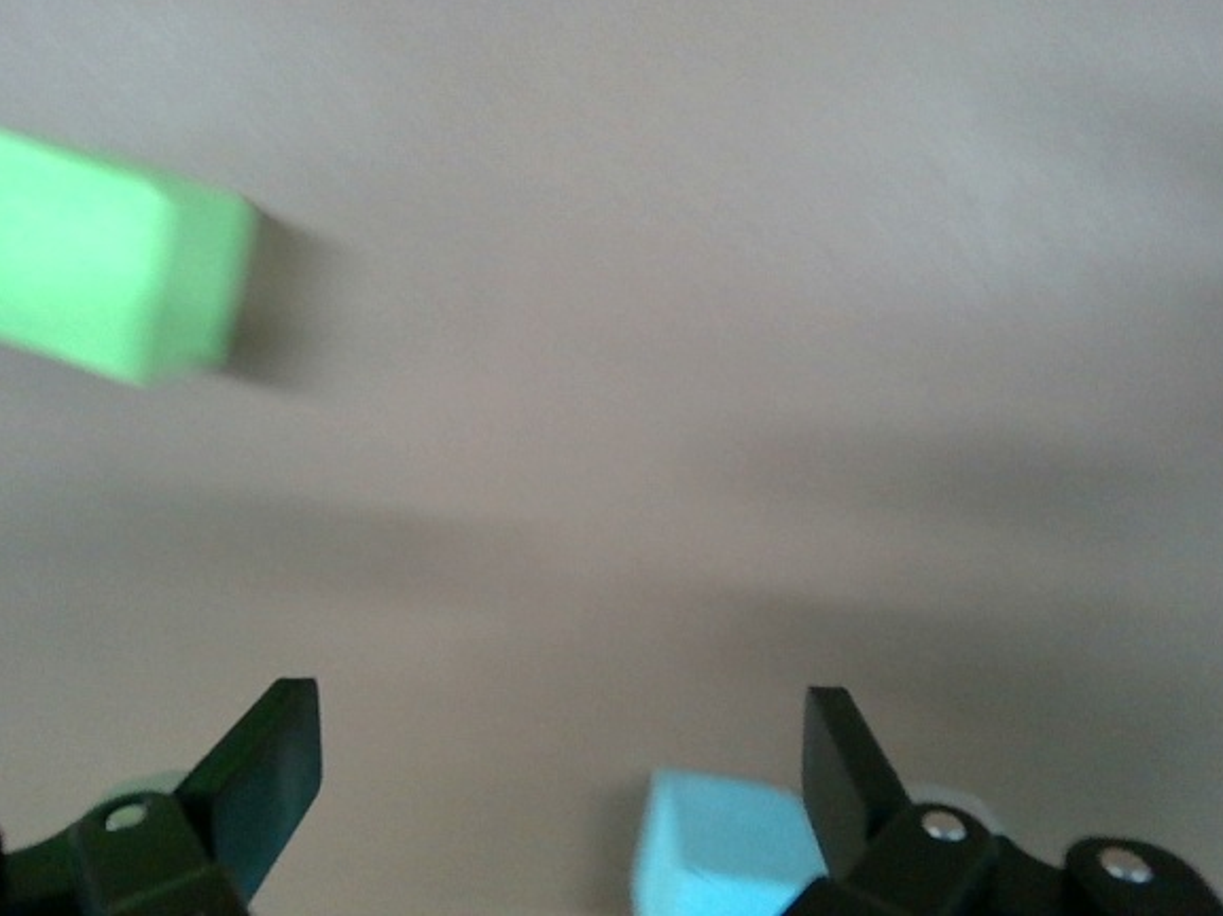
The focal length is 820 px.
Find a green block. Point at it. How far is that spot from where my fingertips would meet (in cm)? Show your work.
Where the fingertips would meet: pixel (563, 726), depth ≈ 16.4 cm
Green block: pixel (96, 263), depth ≈ 24.1 cm
Forward = object depth − fingertip depth = 24.1 − 16.4 = 7.7 cm
Right of the fingertips ≈ -14.3 cm
Down from the fingertips ≈ -10.7 cm
Total distance = √(forward² + right² + down²) = √(7.7² + (-14.3)² + (-10.7)²) = 19.4 cm
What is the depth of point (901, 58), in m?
0.294
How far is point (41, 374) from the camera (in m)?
0.310
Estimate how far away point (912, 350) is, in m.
0.313
